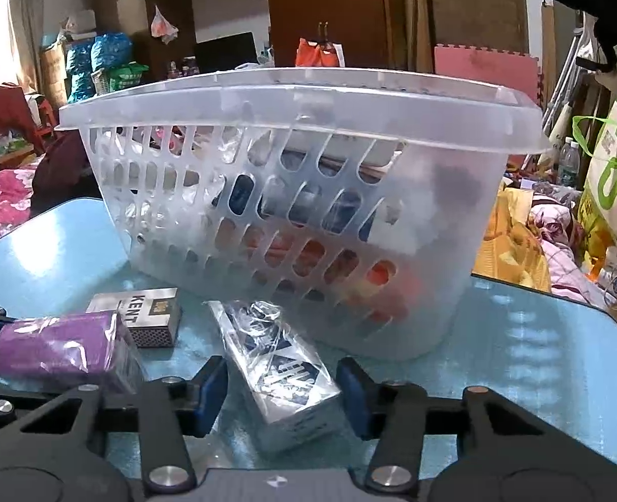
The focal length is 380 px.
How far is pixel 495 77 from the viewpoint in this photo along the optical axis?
2108mm

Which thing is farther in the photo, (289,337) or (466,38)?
(466,38)

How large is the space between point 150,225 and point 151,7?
330.0cm

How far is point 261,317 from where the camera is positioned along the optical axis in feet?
0.482

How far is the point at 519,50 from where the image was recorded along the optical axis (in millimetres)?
2028

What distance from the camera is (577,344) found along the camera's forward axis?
18.2 centimetres

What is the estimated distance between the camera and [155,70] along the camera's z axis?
277.3 cm

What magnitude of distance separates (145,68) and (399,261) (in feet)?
10.768

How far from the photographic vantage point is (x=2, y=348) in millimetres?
125

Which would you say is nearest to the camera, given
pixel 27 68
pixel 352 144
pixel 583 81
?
pixel 352 144

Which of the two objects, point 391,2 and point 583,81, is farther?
point 391,2

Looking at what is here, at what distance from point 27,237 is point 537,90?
8.852ft

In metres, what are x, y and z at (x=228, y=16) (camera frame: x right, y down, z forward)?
(-0.629, -1.987, 2.700)

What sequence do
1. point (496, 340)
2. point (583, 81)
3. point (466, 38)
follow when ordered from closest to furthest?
point (496, 340) → point (583, 81) → point (466, 38)

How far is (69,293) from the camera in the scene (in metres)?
0.238

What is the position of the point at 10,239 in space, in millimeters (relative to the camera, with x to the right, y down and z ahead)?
(-328, -18, 325)

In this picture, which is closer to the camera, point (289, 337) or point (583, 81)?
point (289, 337)

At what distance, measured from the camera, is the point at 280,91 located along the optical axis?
0.120 m

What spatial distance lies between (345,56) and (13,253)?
7.313ft

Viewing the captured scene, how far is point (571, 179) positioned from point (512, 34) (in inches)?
61.67

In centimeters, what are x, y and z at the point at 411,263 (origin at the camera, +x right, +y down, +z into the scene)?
(4.2, 0.5, 15.1)

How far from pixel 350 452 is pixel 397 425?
0.076 metres

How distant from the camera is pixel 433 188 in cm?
12.8
